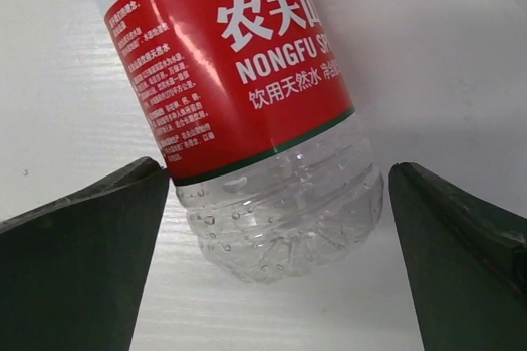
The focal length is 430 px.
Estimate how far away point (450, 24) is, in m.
0.16
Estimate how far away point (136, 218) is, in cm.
12.3
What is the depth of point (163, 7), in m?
0.11
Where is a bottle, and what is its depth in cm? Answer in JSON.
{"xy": [206, 2], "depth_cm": 11.1}
